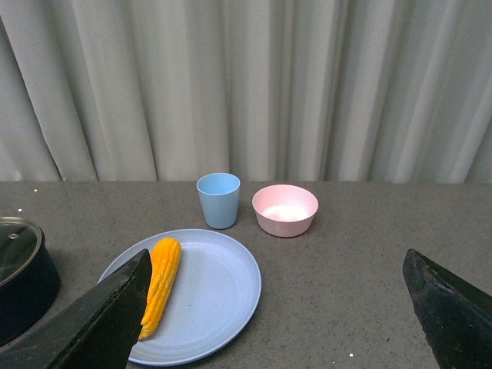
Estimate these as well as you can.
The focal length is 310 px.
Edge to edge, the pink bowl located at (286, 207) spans 4.4 inches.
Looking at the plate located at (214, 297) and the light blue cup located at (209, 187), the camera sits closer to the plate.
